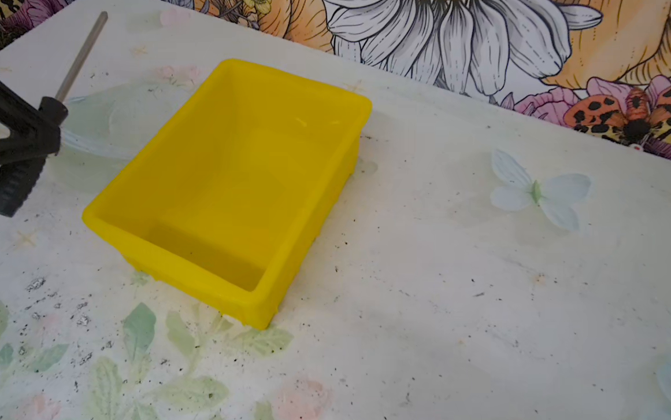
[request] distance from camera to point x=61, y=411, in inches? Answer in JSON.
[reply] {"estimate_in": 11.2}
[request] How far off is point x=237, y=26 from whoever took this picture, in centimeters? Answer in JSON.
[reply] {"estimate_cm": 63.0}
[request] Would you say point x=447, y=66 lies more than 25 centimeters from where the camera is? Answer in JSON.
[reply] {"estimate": true}
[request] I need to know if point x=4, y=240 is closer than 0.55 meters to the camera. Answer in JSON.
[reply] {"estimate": true}
